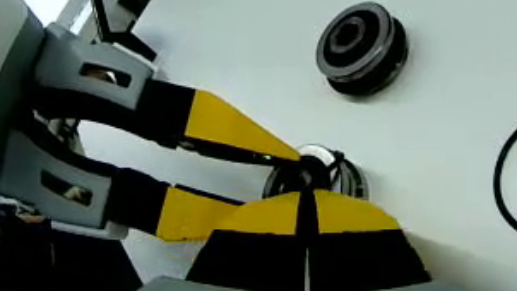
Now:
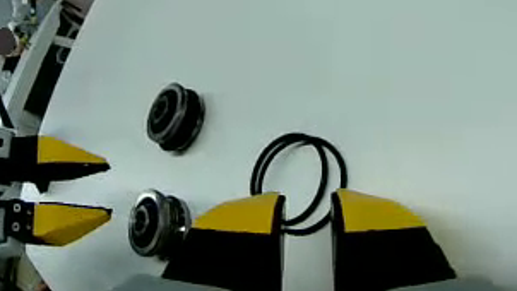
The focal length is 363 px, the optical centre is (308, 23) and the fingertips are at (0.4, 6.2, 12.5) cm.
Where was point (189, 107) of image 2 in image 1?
[394, 42]
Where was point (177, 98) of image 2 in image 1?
[379, 26]
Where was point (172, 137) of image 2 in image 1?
[360, 77]
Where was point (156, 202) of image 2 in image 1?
[326, 165]
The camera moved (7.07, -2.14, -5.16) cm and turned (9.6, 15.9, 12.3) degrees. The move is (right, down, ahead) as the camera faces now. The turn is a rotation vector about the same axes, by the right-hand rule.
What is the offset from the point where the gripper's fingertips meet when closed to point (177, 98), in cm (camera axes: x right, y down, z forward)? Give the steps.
In image 1: (379, 26)
Lens distortion: too large to triangulate
Depth by eye ≈ 21.4 cm
Right of the camera ≈ -8.2 cm
Down from the camera ≈ 4.7 cm
From the fingertips = (right, down, depth) − fingertips = (-8.2, 4.7, 21.4) − (0.4, 6.2, 12.5) = (-8.6, -1.5, 8.9) cm
Would the fingertips close on that exact spot? no
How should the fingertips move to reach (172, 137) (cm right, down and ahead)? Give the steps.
In image 1: (360, 77)
Lens distortion: too large to triangulate
Depth by eye ≈ 20.2 cm
Right of the camera ≈ -8.3 cm
Down from the camera ≈ 7.0 cm
From the fingertips = (right, down, depth) − fingertips = (-8.3, 7.0, 20.2) − (0.4, 6.2, 12.5) = (-8.7, 0.8, 7.7) cm
Would the fingertips close on that exact spot? no
